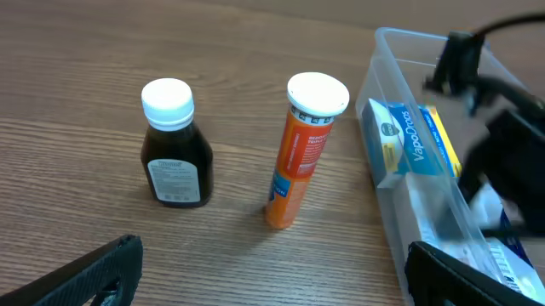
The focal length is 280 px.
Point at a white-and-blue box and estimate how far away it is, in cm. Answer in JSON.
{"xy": [400, 145], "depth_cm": 26.4}
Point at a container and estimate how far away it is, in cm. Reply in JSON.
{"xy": [400, 36], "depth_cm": 31.0}
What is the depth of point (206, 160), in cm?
20.4
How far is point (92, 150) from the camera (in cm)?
26.5
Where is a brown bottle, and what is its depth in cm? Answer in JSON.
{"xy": [177, 157], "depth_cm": 18.9}
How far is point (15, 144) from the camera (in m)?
0.257
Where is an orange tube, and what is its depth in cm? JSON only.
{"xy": [297, 161], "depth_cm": 17.3}
